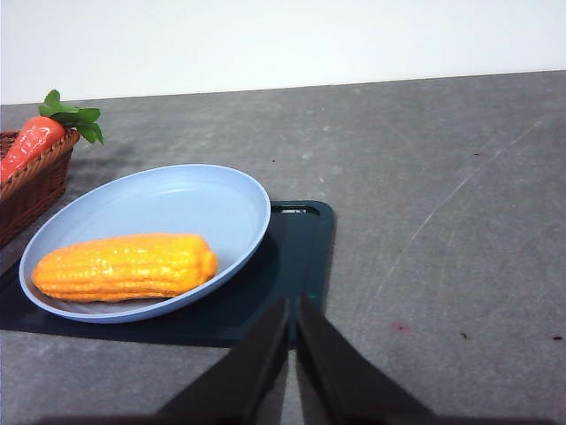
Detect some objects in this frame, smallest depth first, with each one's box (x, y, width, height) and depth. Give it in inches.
- yellow corn cob: [32, 233, 186, 69], 10.4 in
- black tray: [0, 201, 334, 146], 12.5 in
- light blue plate: [19, 165, 252, 158], 15.0 in
- brown wicker basket: [0, 129, 80, 119], 15.7 in
- red carrot: [0, 90, 103, 92], 16.7 in

